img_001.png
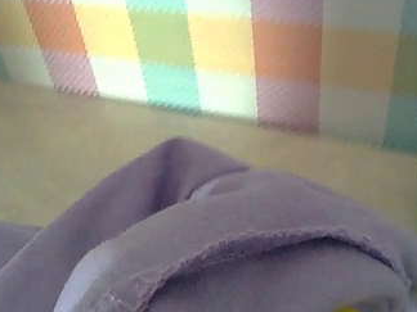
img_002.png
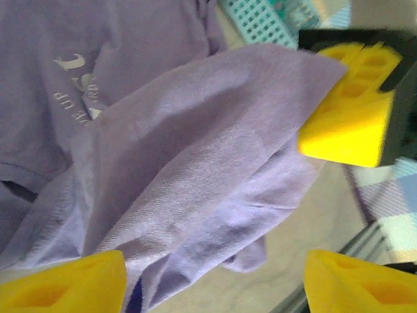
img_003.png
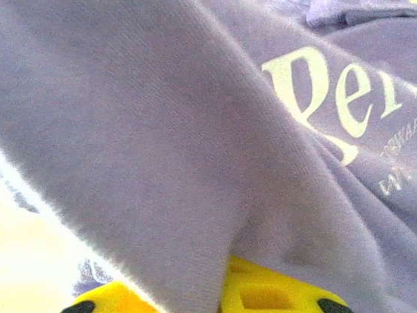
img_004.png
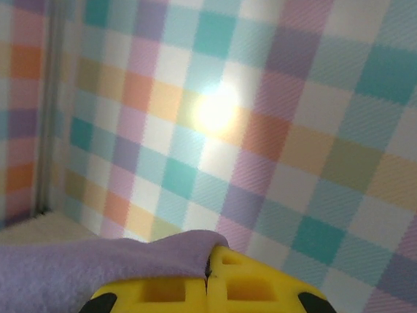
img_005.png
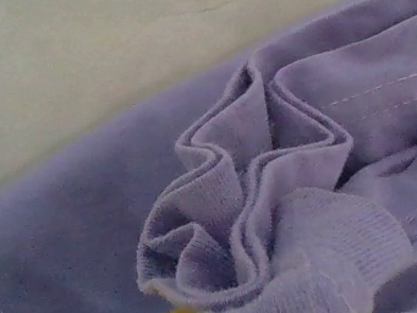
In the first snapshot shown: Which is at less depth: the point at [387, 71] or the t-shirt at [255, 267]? The t-shirt at [255, 267]
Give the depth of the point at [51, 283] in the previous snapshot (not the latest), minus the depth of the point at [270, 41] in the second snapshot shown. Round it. -0.47 m
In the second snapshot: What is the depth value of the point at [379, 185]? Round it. 0.71 m
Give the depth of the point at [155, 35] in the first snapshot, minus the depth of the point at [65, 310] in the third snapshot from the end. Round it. 0.62 m
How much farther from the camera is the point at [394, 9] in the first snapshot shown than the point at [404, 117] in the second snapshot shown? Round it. 0.40 m
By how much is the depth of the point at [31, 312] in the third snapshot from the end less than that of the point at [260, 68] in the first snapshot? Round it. 0.44 m
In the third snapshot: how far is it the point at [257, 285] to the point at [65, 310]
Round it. 0.04 m
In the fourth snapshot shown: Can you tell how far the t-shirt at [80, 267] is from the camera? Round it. 0.07 m
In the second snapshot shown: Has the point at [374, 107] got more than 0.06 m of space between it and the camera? Yes
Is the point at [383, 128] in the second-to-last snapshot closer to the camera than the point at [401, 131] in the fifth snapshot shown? No
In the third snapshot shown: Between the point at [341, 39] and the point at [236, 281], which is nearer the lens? The point at [236, 281]
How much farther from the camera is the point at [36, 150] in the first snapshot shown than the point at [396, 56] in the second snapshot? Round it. 0.60 m
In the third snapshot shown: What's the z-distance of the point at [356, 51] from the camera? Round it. 0.26 m
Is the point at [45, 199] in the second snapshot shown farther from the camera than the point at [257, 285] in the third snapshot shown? Yes
